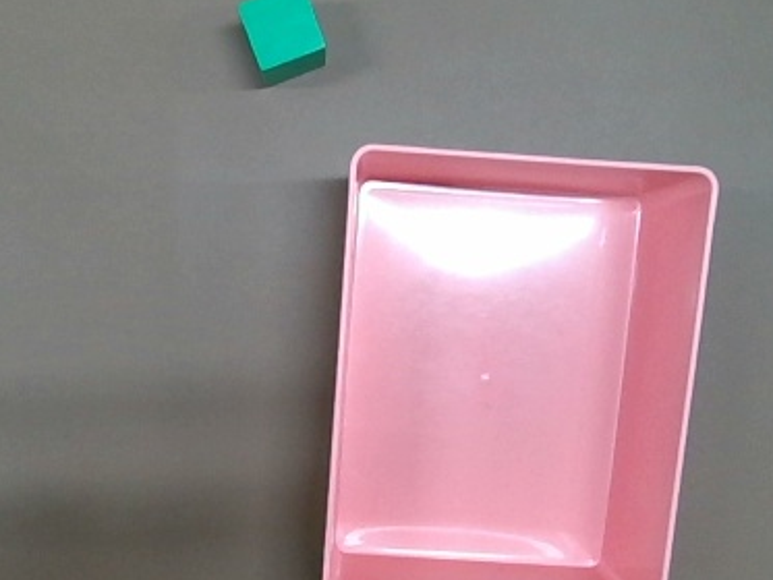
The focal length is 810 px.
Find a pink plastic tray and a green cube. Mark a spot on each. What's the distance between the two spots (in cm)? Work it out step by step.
Pink plastic tray: pixel (525, 291), depth ≈ 63.2 cm
Green cube: pixel (284, 34), depth ≈ 56.1 cm
Difference across the image ≈ 25.4 cm
Depth difference = 63.2 - 56.1 = 7.1 cm
Distance = √(difference across the image² + depth difference²) = √(25.4² + 7.1²) = 26.4 cm
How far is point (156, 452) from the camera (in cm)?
65.5
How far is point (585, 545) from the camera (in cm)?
66.2
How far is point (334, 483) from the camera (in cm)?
56.5
